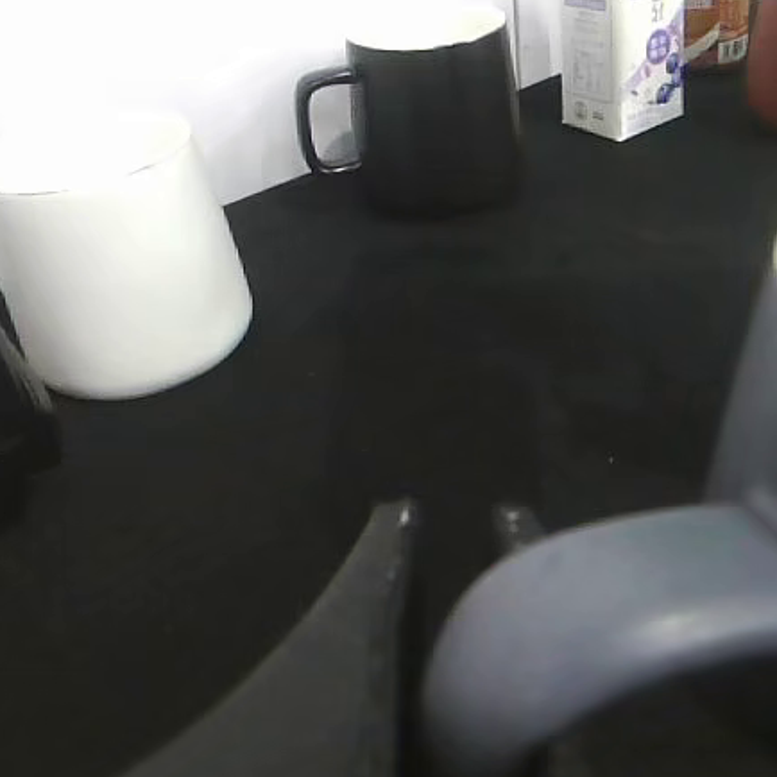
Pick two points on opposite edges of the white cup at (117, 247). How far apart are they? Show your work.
Real span ≈ 8.2 cm
Opposite edges: (2, 288), (222, 211)
Span in pixels = √((222 - 2)² + (288 - 211)²) = 233 px
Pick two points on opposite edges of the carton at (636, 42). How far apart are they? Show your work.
Real span ≈ 6.7 cm
Opposite edges: (561, 44), (683, 42)
Span in pixels = √((683 - 561)² + (44 - 42)²) = 122 px
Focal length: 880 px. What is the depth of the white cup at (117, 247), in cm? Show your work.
Distance = focal length × real span / span in pixels = 880 × 8.2 / 233 = 31.0 cm
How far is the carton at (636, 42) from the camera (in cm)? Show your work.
Distance = focal length × real span / span in pixels = 880 × 6.7 / 122 = 48.3 cm
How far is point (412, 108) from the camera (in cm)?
41.8
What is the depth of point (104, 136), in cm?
35.9
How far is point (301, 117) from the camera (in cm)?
43.5
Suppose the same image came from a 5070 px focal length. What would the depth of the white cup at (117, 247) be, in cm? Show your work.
Distance = focal length × real span / span in pixels = 5070 × 8.2 / 233 = 178.4 cm
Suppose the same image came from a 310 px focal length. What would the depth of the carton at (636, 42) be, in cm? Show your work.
Distance = focal length × real span / span in pixels = 310 × 6.7 / 122 = 17.0 cm
